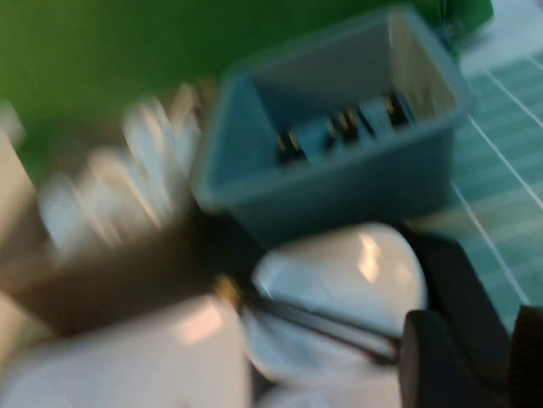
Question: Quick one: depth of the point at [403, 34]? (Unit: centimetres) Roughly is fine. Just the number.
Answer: 57

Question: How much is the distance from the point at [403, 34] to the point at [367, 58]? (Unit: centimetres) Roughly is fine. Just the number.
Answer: 5

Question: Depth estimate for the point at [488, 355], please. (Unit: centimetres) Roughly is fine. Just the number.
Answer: 27

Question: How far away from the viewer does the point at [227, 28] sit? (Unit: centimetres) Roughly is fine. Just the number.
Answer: 62

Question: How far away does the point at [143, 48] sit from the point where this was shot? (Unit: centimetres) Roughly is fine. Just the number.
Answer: 64

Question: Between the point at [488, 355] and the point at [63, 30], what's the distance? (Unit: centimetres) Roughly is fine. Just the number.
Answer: 59

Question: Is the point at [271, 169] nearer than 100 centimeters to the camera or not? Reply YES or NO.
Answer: YES

